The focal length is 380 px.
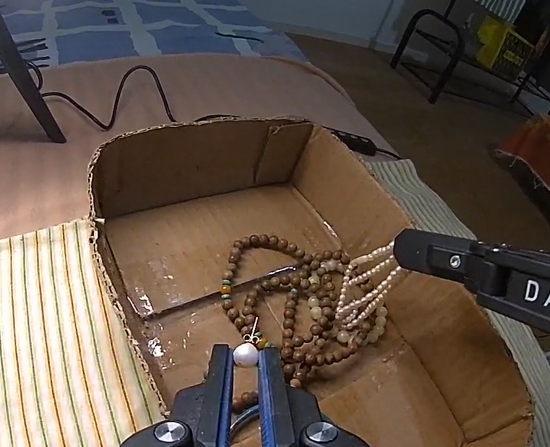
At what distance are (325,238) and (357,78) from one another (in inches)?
55.90

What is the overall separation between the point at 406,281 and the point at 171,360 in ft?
0.510

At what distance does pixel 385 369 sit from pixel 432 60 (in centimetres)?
240.0

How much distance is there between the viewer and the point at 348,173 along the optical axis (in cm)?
26.8

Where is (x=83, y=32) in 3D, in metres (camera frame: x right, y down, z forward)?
(-0.283, -0.302, 0.481)

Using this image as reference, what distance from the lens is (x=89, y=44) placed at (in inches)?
17.73

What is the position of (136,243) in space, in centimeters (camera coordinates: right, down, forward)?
(-8.7, 1.1, 22.9)

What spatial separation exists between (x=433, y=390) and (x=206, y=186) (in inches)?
8.29

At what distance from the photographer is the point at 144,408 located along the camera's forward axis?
16.7cm

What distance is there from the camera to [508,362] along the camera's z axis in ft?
0.592

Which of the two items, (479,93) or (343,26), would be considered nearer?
(343,26)

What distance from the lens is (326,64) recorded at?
152.4 cm

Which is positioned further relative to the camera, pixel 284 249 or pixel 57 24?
pixel 57 24

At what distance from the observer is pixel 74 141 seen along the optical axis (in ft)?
0.960

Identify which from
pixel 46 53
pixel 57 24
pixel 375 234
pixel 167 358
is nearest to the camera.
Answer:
pixel 167 358

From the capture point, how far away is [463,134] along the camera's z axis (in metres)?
1.492

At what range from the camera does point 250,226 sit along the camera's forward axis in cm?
26.6

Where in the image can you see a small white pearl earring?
[246,355]
